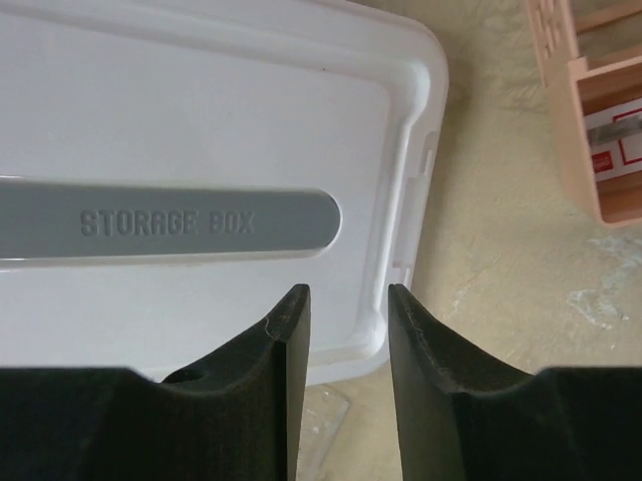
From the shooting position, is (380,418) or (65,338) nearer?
(65,338)

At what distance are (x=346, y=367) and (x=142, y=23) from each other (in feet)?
0.682

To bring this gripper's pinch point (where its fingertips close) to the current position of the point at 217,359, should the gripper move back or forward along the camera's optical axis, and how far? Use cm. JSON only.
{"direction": "back", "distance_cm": 6.4}

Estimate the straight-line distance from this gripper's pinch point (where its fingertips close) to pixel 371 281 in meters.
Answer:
0.113

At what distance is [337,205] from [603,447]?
208mm

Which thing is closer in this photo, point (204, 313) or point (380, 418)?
point (204, 313)

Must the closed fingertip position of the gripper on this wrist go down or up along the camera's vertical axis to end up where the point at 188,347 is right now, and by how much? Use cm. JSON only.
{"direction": "down", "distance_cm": 3.6}

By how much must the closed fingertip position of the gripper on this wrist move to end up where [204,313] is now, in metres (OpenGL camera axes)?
(-0.068, -0.019, -0.073)

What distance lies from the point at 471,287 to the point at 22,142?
0.816ft

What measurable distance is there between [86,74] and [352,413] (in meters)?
0.280

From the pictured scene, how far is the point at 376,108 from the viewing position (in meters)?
0.224

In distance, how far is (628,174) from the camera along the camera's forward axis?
22.7 cm

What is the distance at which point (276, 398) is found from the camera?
8.1cm

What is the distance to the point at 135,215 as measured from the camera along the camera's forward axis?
19.6cm

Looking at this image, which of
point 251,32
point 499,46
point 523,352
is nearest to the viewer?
point 251,32

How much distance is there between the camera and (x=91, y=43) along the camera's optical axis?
170mm

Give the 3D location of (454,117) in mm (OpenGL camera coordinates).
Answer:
(83, 76, -266)

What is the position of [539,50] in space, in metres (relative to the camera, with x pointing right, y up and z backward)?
(0.123, 0.107, -0.237)

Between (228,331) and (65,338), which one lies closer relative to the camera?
(65,338)

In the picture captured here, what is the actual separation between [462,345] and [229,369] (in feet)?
0.155

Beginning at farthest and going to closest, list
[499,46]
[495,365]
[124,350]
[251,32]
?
1. [499,46]
2. [124,350]
3. [251,32]
4. [495,365]

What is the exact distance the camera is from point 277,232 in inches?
8.85

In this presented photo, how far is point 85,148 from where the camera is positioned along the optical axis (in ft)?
0.592

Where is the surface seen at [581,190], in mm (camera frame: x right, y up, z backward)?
(122, 23, -195)

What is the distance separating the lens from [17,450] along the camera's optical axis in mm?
32

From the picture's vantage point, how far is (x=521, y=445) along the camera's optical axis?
3.9 centimetres

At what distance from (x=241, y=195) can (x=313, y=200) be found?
0.038 meters
